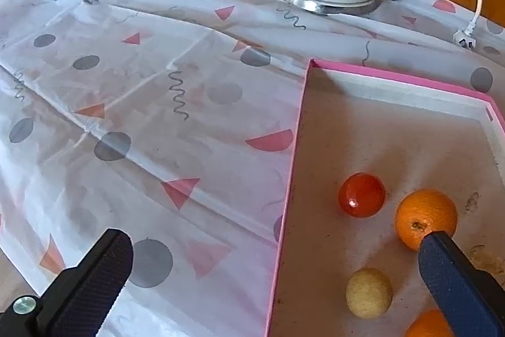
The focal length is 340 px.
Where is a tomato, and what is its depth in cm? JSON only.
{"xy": [362, 194], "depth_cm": 20.4}
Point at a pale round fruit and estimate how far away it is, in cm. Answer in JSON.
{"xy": [368, 292], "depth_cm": 15.8}
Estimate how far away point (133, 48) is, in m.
0.352
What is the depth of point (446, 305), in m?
0.082
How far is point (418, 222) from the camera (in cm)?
18.3
